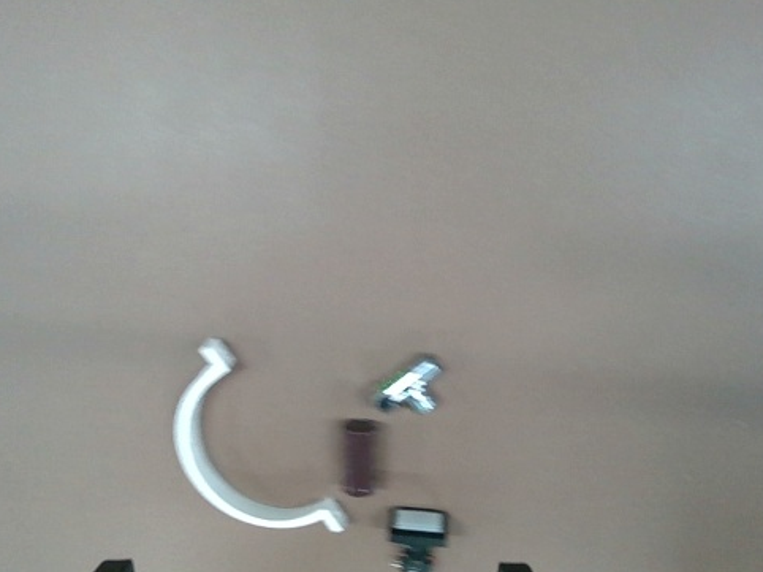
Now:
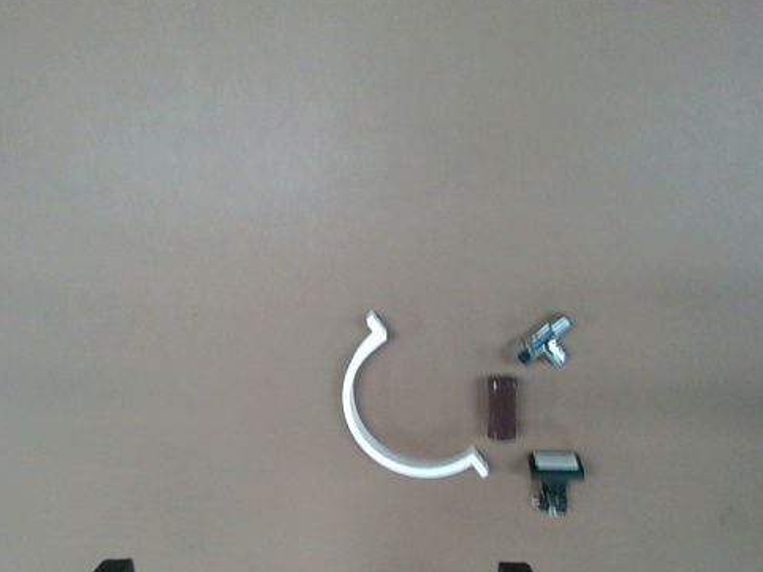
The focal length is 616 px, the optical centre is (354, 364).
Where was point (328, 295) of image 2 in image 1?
[166, 315]
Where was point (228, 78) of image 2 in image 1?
[45, 48]
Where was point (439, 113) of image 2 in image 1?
[292, 108]
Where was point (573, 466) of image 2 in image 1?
[438, 527]
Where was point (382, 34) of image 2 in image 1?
[225, 6]
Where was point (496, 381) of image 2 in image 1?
[355, 425]
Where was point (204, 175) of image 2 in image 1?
[22, 163]
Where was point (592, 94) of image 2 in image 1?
[472, 98]
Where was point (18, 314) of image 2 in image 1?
out of view
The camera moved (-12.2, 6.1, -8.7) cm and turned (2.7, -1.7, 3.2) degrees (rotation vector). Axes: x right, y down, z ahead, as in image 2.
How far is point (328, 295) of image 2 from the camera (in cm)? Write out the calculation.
Same point in image 1: (166, 315)
Lens distortion: small
With the camera's turn undone = (166, 315) rotated by (-2.7, 1.7, -3.2) degrees = (185, 354)
Parallax in x = 185 − 328 = -143 px
Pixels from centre = 185 − 354 = -169 px
Depth = (focal length × move right − pixels from centre × move ahead) / parallax = (616 × (-12.2) − (-169) × (-8.7)) / (-143) = (-7515.2 − 1470.3) / (-143) = -8985.5 / (-143) = 62.8 cm
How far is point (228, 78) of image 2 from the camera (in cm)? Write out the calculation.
Same point in image 1: (45, 48)
Lens distortion: small
With the camera's turn undone = (45, 48) rotated by (-2.7, 1.7, -3.2) degrees = (58, 104)
Parallax in x = 58 − 228 = -170 px
Pixels from centre = 58 − 354 = -296 px
Depth = (focal length × move right − pixels from centre × move ahead) / parallax = (616 × (-12.2) − (-296) × (-8.7)) / (-170) = (-7515.2 − 2575.2) / (-170) = -10090.4 / (-170) = 59.4 cm
